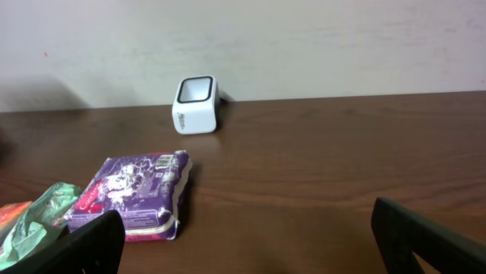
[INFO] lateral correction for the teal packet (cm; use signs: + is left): 24
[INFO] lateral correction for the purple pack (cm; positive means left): 13
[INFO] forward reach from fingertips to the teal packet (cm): 14
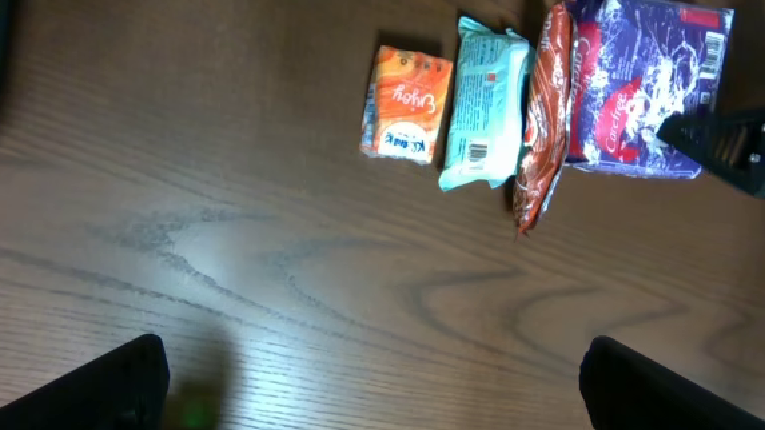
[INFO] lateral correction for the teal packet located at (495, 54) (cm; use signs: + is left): -9
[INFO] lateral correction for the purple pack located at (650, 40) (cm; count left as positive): -20
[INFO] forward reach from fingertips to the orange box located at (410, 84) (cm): 23
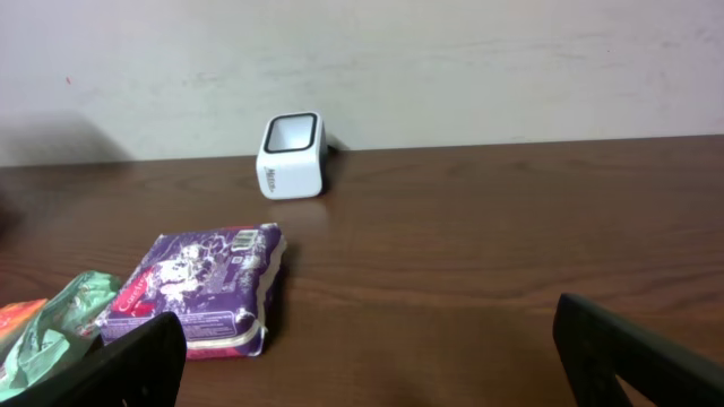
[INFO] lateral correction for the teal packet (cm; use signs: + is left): 24
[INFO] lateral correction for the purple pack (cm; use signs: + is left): 13
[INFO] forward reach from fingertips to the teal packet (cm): 14
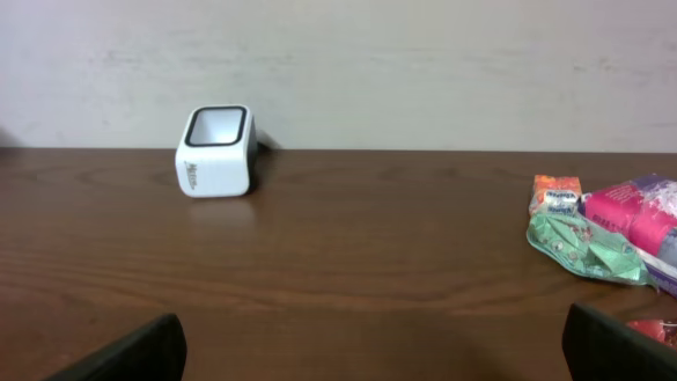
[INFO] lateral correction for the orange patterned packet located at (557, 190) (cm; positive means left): -22
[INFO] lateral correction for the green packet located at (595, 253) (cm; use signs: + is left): -20
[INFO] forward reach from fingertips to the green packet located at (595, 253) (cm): 21
